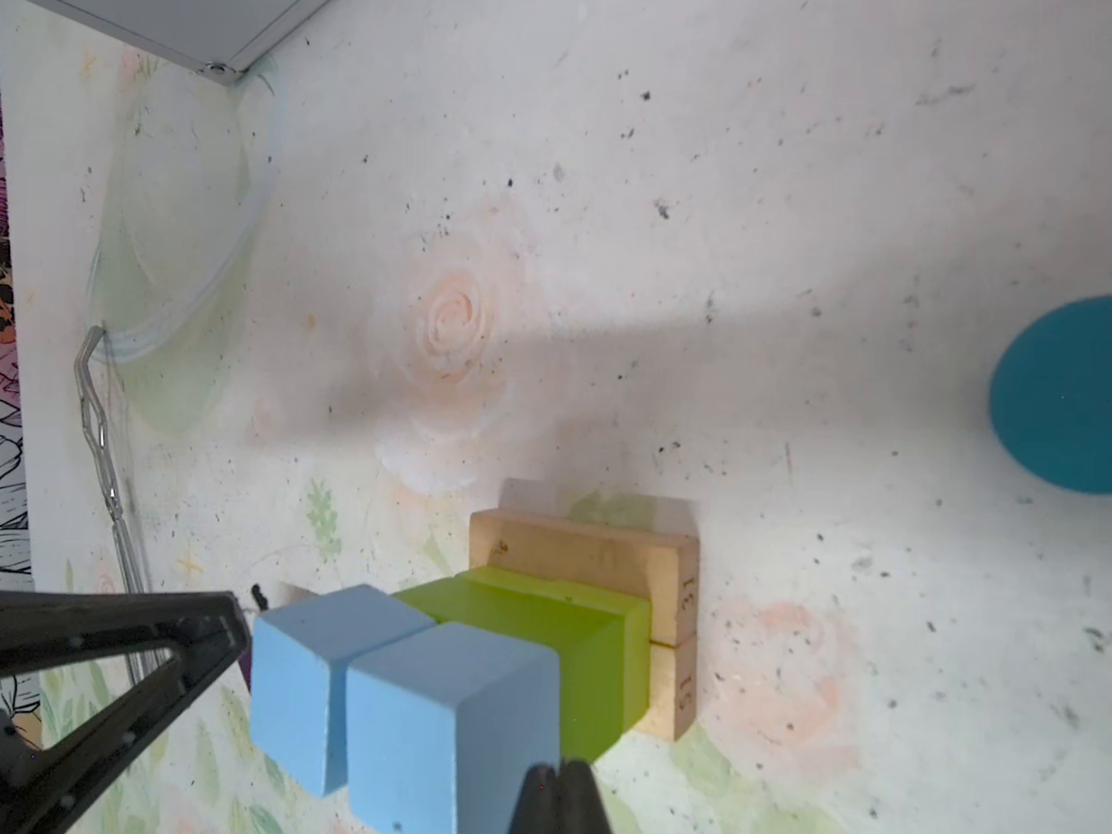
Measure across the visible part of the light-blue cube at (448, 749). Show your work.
Physical size ≈ 4.1 cm
Opposite edges: (348, 749), (558, 749)
Size in pixels = 558 - 348 = 210 px
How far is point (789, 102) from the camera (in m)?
0.15
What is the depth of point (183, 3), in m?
0.24
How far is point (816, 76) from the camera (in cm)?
14.5
